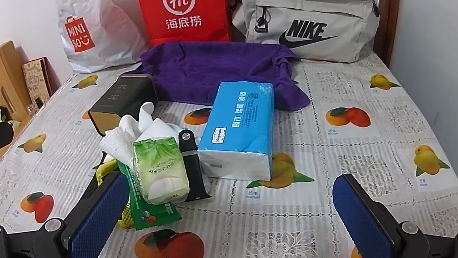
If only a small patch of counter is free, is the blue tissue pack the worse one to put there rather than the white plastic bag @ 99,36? no
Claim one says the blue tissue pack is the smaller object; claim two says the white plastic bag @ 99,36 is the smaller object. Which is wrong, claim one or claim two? claim two
